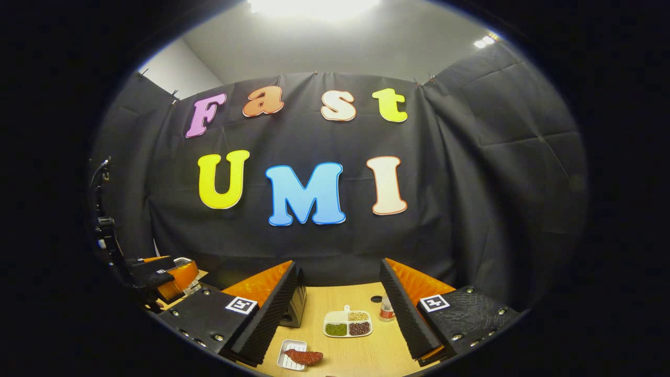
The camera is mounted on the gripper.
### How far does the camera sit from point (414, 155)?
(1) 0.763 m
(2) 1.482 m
1

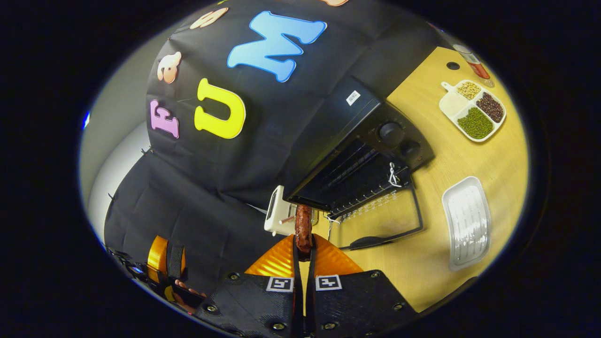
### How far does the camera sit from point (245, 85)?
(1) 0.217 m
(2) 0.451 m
2

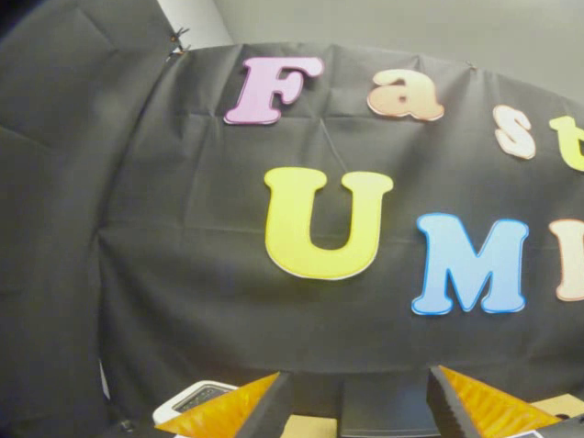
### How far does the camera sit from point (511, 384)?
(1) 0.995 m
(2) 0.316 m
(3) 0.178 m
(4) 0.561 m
4

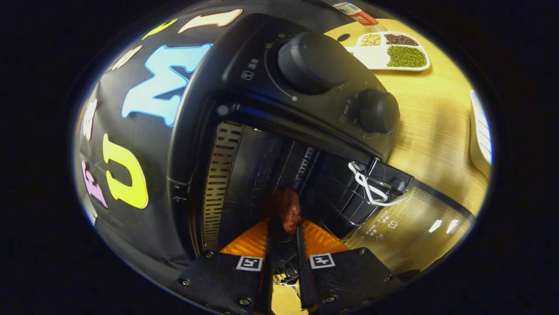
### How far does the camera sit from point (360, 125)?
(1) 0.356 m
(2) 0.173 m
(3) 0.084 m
3

